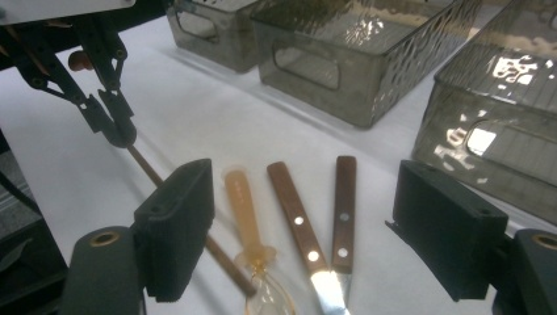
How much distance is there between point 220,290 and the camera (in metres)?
0.18

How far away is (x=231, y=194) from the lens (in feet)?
0.74

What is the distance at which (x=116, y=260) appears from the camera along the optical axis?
5.7 cm

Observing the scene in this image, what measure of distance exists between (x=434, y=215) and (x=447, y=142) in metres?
0.15

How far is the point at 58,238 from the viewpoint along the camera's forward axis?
215 millimetres

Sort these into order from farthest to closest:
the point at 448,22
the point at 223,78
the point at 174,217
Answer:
the point at 223,78 > the point at 448,22 > the point at 174,217

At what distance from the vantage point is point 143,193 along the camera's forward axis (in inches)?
9.43

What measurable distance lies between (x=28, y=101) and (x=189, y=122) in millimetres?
230

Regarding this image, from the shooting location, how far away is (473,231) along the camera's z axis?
6.8cm

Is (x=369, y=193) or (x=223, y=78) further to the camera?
(x=223, y=78)

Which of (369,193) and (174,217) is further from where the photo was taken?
(369,193)

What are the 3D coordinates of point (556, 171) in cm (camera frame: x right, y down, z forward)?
(16.9, 0.8, 17.3)

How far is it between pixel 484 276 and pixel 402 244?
129 mm

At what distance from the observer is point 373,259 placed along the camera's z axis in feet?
0.61

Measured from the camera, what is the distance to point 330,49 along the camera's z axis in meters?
0.24

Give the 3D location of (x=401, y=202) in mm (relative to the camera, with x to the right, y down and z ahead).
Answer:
(42, 16, 97)

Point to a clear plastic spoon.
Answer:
(246, 217)

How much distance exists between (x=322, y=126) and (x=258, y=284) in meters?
0.16
